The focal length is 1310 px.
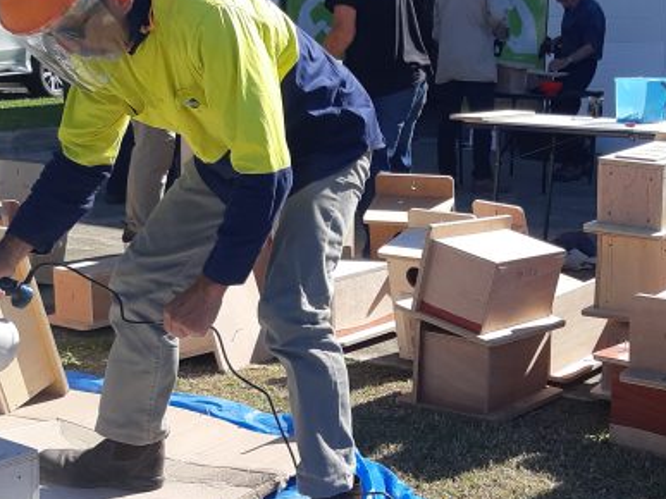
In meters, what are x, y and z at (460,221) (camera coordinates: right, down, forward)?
(0.54, -0.12, 5.51)

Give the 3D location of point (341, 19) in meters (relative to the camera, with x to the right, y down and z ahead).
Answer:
(0.05, -1.10, 6.45)

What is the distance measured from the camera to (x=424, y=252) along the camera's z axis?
4.98 m

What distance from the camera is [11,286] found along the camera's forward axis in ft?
11.6

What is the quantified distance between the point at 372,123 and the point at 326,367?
0.66 m

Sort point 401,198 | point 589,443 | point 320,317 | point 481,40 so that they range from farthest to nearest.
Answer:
point 481,40 → point 401,198 → point 589,443 → point 320,317

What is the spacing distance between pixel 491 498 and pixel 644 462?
2.03ft

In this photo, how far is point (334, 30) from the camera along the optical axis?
6480 mm

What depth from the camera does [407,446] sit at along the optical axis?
454 cm

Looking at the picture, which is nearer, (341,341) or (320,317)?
(320,317)

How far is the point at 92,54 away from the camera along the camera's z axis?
3.06 meters

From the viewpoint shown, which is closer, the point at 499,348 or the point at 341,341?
the point at 499,348

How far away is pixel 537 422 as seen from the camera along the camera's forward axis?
15.7 feet

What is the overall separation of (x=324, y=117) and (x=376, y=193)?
12.4 feet

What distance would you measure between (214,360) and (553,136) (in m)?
3.88

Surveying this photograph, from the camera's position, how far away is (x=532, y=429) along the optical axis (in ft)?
15.4

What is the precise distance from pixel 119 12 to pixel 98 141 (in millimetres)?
574

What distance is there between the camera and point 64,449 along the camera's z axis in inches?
162

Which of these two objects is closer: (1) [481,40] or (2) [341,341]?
(2) [341,341]

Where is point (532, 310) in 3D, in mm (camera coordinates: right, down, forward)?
(764, 233, 4965)

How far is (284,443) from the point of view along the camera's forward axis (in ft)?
14.4

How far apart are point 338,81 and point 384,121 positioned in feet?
10.5

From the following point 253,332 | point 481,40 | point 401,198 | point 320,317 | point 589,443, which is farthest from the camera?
point 481,40
